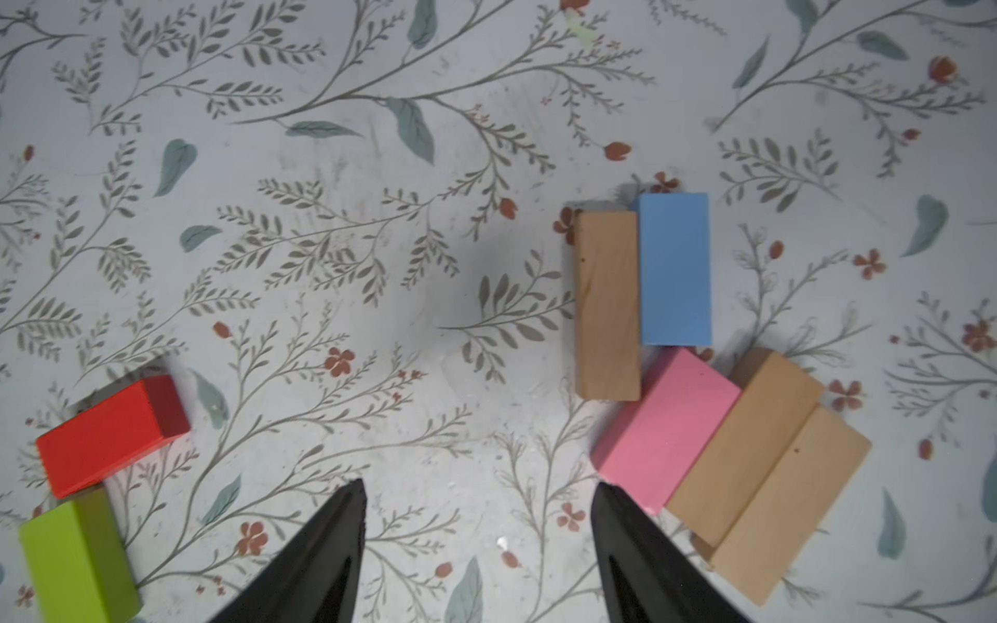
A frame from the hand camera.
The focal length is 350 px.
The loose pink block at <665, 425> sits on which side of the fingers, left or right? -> right
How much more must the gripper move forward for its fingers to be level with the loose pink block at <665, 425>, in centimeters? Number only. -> 4.7
